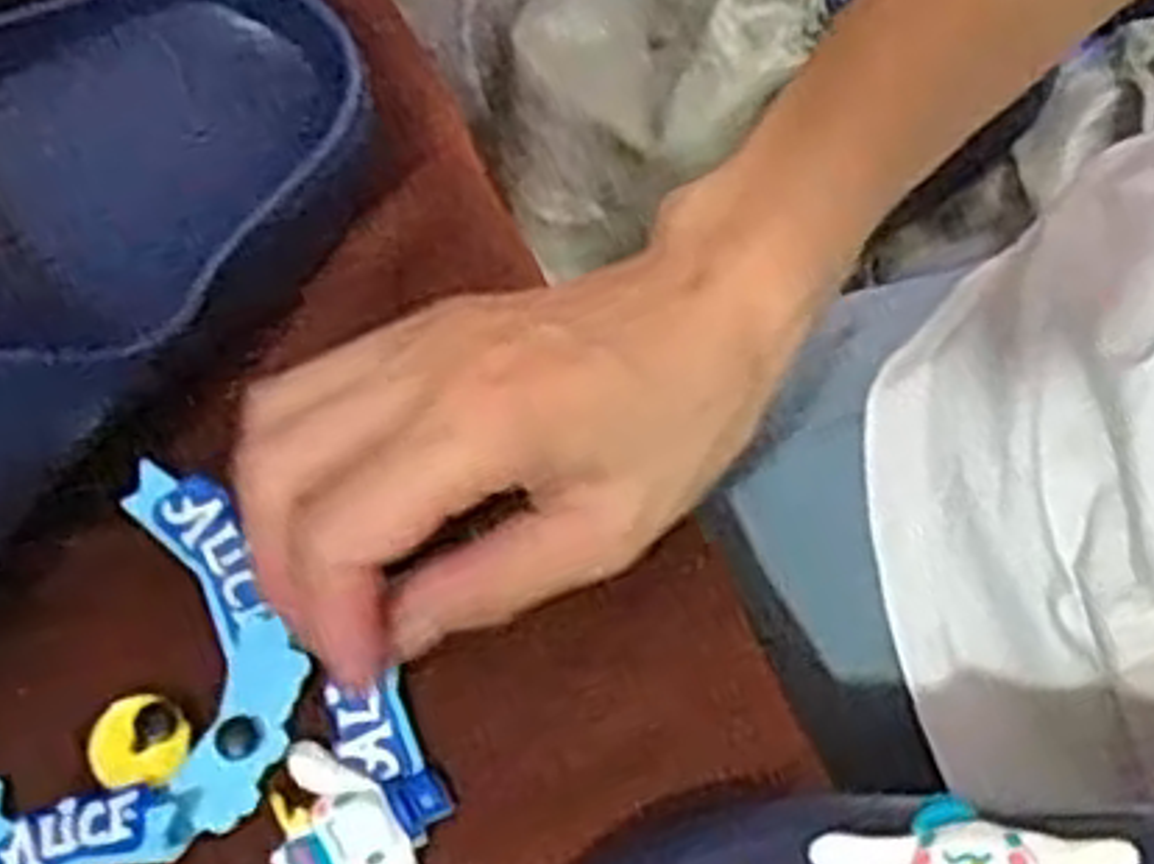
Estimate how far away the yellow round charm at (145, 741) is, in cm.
39.8
